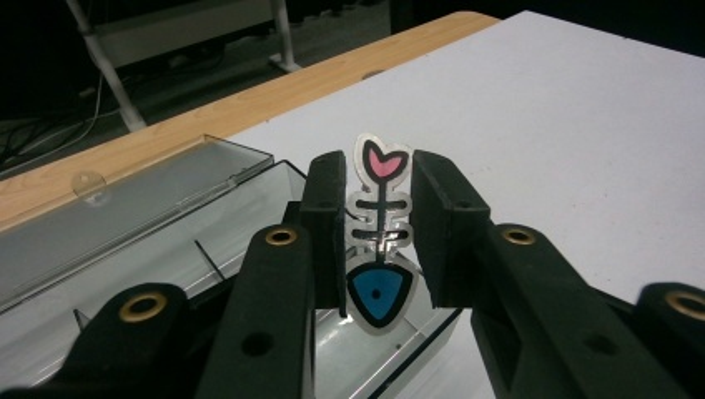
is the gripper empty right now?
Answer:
No, it's holding something
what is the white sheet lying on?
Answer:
The wooden table
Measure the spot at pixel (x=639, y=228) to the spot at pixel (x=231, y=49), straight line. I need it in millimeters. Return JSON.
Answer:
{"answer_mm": 2252}
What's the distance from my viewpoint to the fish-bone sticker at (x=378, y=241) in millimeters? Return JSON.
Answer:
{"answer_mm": 100}
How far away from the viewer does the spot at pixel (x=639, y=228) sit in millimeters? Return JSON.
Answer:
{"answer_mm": 219}
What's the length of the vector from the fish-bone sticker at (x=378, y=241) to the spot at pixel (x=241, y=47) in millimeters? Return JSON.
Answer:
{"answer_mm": 2303}
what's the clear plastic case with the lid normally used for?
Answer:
It's normally used for storing and organising small items.
